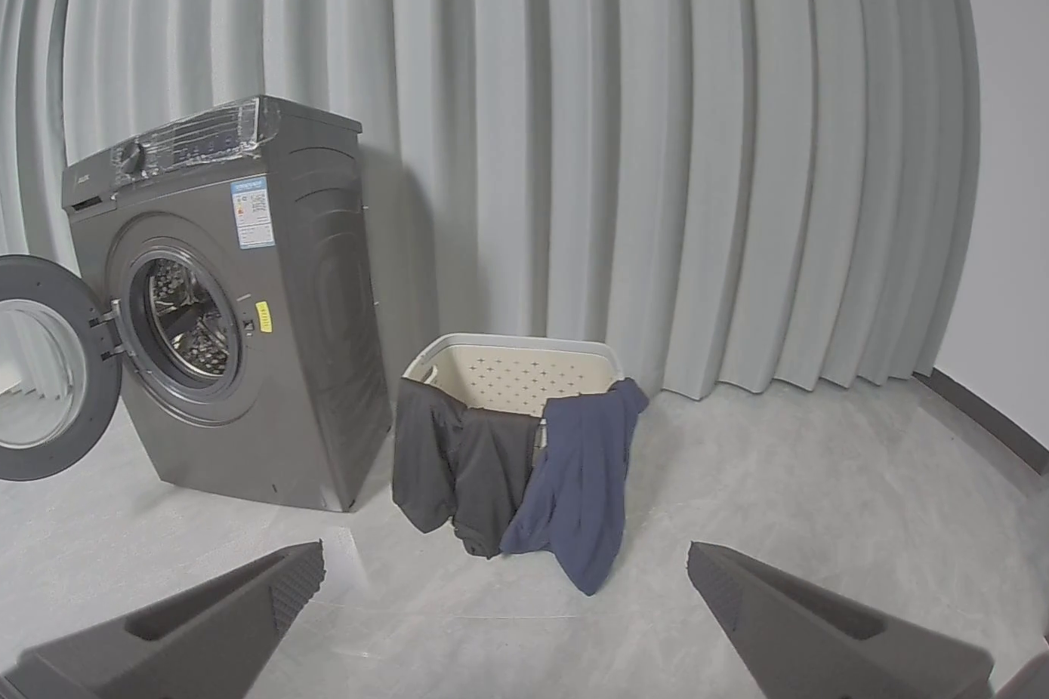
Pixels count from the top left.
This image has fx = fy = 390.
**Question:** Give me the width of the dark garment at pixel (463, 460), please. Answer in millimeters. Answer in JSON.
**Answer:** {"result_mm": 235}

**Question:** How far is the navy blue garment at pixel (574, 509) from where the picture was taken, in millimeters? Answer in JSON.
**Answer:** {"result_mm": 605}

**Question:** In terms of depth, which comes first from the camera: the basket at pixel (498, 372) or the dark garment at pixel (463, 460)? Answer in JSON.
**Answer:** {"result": "dark garment"}

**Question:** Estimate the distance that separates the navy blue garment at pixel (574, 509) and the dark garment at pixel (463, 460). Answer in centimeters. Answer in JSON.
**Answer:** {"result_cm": 19.9}

